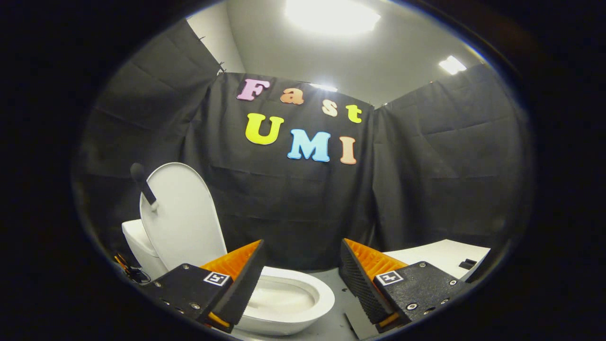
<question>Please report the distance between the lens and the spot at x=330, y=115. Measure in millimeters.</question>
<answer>Roughly 1407 millimeters.</answer>
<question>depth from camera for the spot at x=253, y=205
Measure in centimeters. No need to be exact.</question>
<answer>105 centimeters.</answer>
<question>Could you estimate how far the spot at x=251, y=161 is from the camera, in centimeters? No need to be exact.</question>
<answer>Roughly 110 centimeters.</answer>
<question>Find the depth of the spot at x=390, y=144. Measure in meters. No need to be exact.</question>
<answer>Depth: 1.28 meters.</answer>
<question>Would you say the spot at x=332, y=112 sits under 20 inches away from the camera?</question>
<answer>No</answer>
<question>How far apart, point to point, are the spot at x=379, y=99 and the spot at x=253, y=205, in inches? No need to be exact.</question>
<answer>roughly 95 inches</answer>
